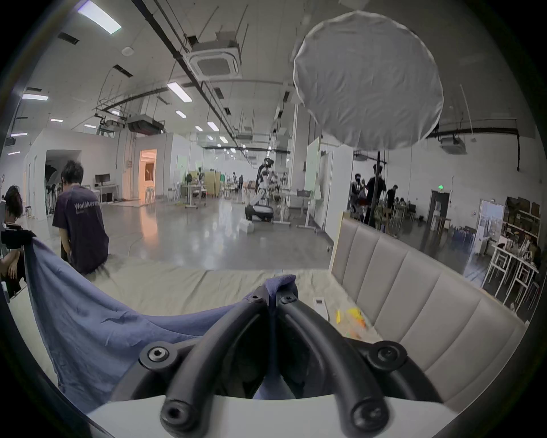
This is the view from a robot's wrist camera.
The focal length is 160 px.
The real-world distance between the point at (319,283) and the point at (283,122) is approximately 7045 mm.
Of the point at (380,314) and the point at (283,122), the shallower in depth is the point at (380,314).
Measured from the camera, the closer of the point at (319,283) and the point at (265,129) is the point at (319,283).
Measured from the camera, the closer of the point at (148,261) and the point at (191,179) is the point at (148,261).
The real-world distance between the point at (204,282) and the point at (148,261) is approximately 467 mm.
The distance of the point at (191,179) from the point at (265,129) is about 4043 mm.
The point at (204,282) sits 754 mm from the camera.
